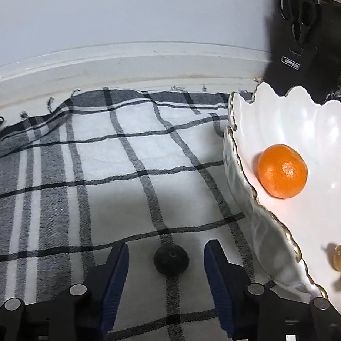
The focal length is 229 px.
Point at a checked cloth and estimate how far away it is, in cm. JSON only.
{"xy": [51, 190], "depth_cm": 17.4}
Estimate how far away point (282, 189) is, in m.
0.162
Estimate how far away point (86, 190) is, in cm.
17.9
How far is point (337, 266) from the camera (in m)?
0.129
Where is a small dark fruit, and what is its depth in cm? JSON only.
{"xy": [171, 260], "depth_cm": 14.1}
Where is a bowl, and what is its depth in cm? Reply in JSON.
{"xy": [273, 124], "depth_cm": 20.6}
